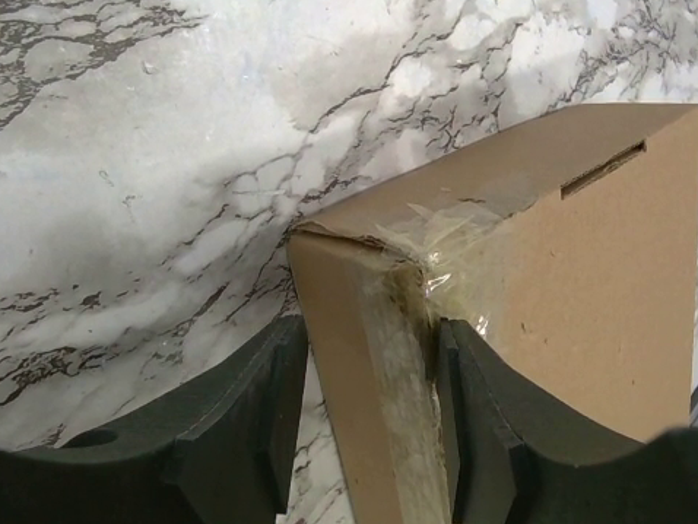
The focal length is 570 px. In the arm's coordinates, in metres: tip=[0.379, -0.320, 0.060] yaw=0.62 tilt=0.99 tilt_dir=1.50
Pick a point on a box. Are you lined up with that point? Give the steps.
Box: at (551, 234)
Where the gripper would land if lowered straight down: (368, 332)
Gap right in the image ≈ 0.059 m
Gap up in the image ≈ 0.022 m
Image right, in the arm's axes = (cos(yaw), sin(yaw)) = (cos(0.62), sin(0.62)) = (0.814, 0.581)
Image up, in the arm's axes = (-sin(yaw), cos(yaw)) = (-0.581, 0.814)
Move = gap right × image right + gap up × image up = 0.059 × (0.814, 0.581) + 0.022 × (-0.581, 0.814) = (0.035, 0.052) m
New position = tip + move = (0.379, -0.320) + (0.035, 0.052) = (0.414, -0.268) m
Length of the move = √(0.035² + 0.052²) = 0.063 m
Lined up (within 0.02 m)? 0.063 ≥ 0.02, so no
